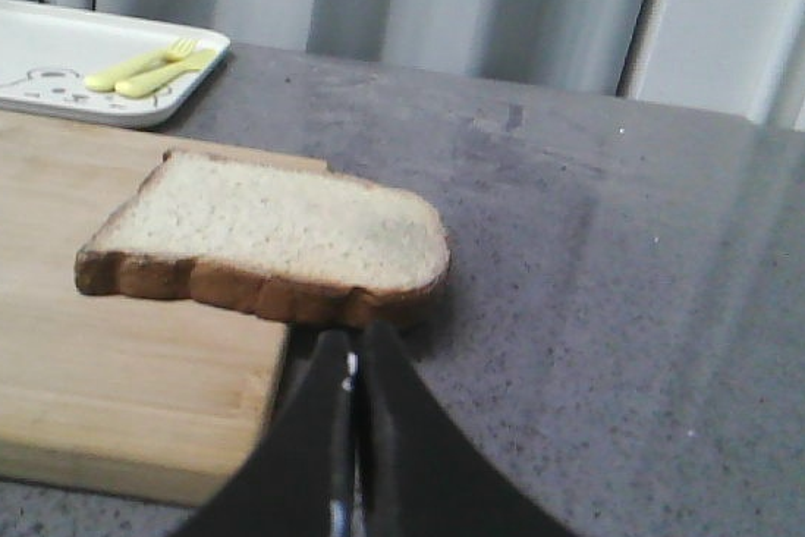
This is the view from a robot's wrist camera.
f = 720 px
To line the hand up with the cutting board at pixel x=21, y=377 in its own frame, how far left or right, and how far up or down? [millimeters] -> Aligning the claw with the cutting board at pixel x=21, y=377 in the gripper's frame takes 104 millimeters to the left and 62 millimeters down.
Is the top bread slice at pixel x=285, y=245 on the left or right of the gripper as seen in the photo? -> Aligning the TCP with the top bread slice at pixel x=285, y=245 requires a shift to the left.
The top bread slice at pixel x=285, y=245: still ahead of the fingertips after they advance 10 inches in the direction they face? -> no
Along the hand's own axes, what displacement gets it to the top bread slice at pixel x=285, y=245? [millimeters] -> In the end effector's own frame, reaching the top bread slice at pixel x=285, y=245 takes a move of 30 millimeters to the left, 53 millimeters down and 164 millimeters forward.
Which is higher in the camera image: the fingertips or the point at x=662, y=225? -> The point at x=662, y=225 is higher in the camera image.
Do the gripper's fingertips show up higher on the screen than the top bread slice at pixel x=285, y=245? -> No.
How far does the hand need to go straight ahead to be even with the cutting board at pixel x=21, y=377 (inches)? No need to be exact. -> The cutting board at pixel x=21, y=377 lies ahead of the gripper tips, along the gripper axis, by 4 inches.
